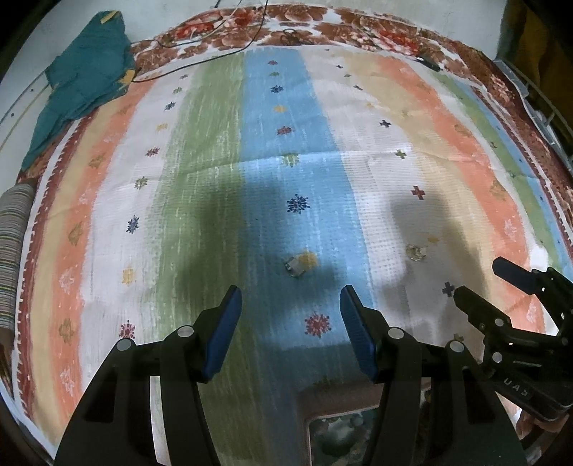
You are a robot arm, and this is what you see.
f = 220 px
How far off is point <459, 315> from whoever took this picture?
I'd say 6.7 inches.
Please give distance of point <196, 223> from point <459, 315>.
About 11.5 inches.
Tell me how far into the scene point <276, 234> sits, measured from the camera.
It's roughly 8.2 inches from the lens.
